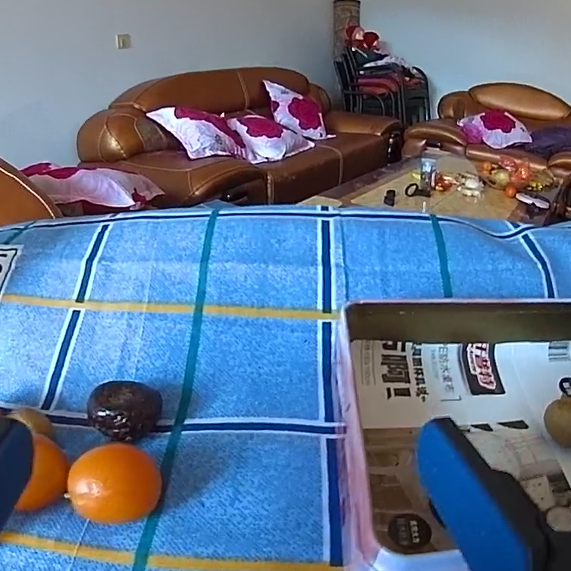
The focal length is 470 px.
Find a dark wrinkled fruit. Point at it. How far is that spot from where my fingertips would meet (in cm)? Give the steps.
Where the fingertips would meet: pixel (222, 410), depth ≈ 13.1 cm
Dark wrinkled fruit: pixel (124, 409), depth ≈ 21.2 cm
Forward = object depth - fingertip depth = 21.2 - 13.1 = 8.1 cm
Right of the fingertips ≈ -4.6 cm
Down from the fingertips ≈ 2.2 cm
Distance = √(forward² + right² + down²) = √(8.1² + (-4.6)² + 2.2²) = 9.6 cm
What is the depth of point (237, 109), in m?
2.686
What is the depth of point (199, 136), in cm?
211.0
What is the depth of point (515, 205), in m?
1.449
